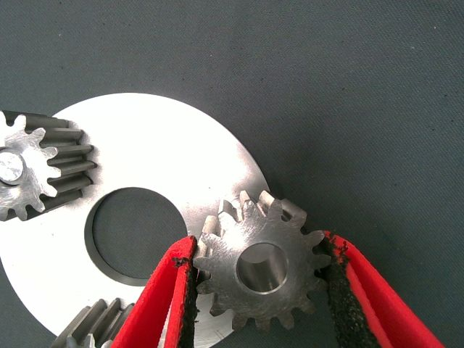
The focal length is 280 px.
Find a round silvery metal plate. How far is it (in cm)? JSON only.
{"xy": [156, 144], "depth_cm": 12.8}
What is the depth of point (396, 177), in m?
0.139
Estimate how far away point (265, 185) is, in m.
0.132
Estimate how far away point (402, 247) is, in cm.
14.4
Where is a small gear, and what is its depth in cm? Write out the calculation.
Position in the image: (268, 278)
Edge pixels: (241, 327), (281, 200)
Apparent size = √((281 - 241)² + (327 - 200)²) = 133 px
Actual size ≈ 4.0 cm
Distance = focal length × actual size / apparent size = 280 × 4.0 / 133 = 8.4 cm
